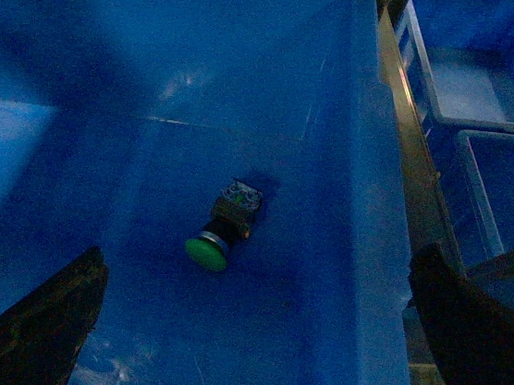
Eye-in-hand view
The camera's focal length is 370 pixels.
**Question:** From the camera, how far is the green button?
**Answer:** 29.3 centimetres

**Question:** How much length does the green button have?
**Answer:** 3.8 centimetres

